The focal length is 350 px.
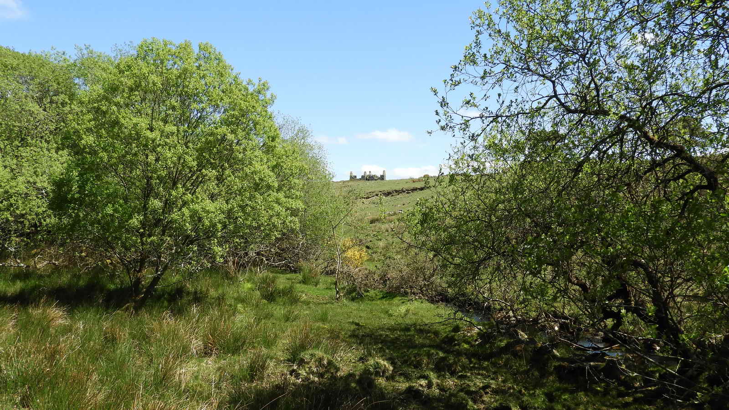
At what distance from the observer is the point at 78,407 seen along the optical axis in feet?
16.4

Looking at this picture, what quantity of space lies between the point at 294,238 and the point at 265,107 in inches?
412

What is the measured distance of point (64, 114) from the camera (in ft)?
72.4

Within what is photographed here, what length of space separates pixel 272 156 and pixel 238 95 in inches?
104

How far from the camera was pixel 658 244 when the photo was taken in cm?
453

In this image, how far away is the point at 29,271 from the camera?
45.1ft

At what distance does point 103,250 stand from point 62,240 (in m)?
1.42

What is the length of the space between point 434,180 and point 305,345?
576 cm

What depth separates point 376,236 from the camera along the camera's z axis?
26328 millimetres

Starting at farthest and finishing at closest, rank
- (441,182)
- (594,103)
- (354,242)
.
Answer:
(354,242) → (441,182) → (594,103)

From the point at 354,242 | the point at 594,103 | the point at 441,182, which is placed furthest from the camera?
the point at 354,242

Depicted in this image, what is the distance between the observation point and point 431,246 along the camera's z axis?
33.6ft

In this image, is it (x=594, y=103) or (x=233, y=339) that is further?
(x=233, y=339)

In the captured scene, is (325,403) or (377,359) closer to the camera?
(325,403)

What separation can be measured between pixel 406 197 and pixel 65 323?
4013 cm

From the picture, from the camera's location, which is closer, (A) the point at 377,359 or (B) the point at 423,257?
(A) the point at 377,359

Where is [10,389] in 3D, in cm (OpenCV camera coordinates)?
(-527, 275, 527)

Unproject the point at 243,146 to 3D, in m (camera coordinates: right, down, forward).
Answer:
(-4.37, -2.09, 12.73)

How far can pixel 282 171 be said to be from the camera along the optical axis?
15.8m

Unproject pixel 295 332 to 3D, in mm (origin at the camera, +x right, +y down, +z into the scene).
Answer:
(-2046, 3775, 10492)

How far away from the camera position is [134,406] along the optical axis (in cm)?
518

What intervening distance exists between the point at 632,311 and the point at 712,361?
155 cm

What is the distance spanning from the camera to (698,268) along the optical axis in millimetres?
4145
